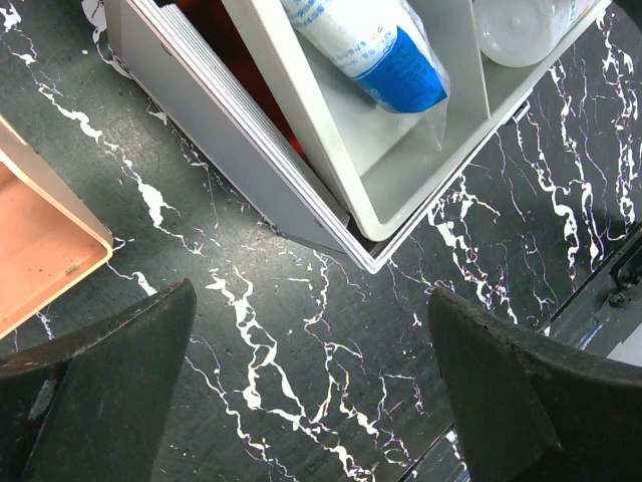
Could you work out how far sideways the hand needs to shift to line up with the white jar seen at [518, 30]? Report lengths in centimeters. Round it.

right 10

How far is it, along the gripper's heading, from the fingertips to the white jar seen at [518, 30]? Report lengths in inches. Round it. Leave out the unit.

5

